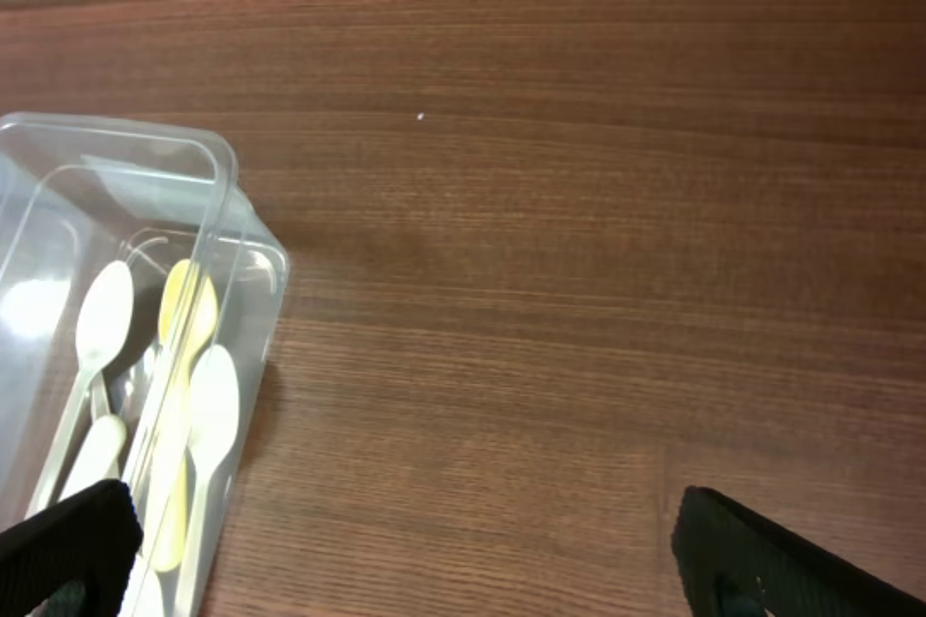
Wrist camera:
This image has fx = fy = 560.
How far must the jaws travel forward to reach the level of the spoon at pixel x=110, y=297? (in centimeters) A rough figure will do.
21 centimeters
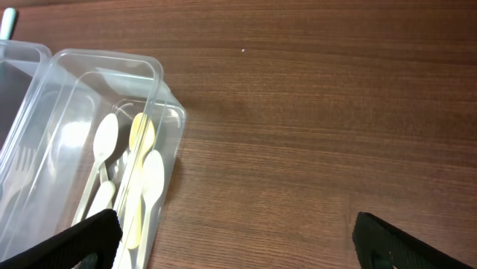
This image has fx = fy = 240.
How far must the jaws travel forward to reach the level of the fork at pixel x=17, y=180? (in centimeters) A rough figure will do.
13 centimeters
